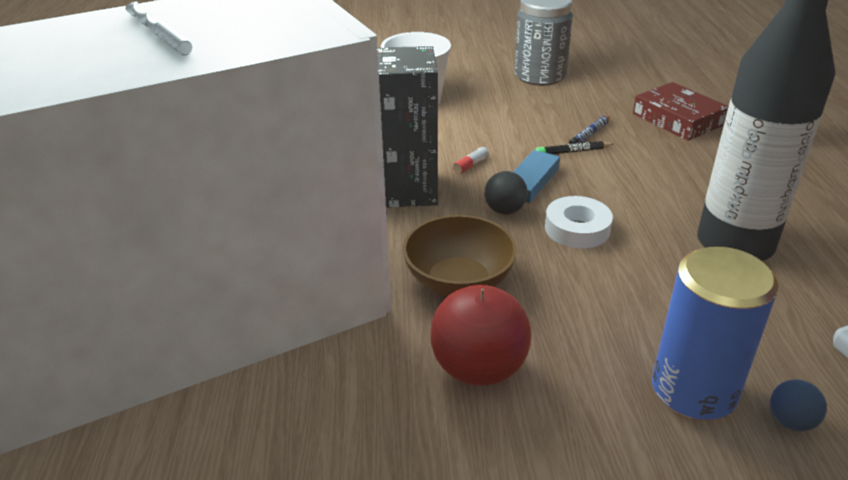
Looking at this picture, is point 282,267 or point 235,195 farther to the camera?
point 282,267

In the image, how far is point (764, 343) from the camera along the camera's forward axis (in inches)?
24.88

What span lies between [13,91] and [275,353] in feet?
0.932

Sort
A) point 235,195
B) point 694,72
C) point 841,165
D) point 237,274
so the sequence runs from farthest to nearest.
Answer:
point 694,72
point 841,165
point 237,274
point 235,195

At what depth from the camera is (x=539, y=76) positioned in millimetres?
1035

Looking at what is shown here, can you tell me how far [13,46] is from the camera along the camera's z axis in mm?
512

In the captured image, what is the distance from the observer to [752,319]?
0.502 metres

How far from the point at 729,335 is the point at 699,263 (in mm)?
54

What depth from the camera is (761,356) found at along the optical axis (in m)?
0.620

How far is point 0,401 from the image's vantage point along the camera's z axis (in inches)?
20.73

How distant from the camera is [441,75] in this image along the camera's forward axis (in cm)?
96.8

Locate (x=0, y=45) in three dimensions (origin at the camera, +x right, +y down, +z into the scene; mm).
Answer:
(-294, -135, 514)

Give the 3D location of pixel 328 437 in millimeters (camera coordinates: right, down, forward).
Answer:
(-72, 149, 558)

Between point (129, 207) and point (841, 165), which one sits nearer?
point (129, 207)

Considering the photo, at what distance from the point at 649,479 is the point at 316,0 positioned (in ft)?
1.427

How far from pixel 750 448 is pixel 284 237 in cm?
38.1

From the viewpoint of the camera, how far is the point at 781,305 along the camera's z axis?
0.670 m

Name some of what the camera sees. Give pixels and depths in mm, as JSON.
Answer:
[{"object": "pencil", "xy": [574, 147], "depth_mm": 891}]
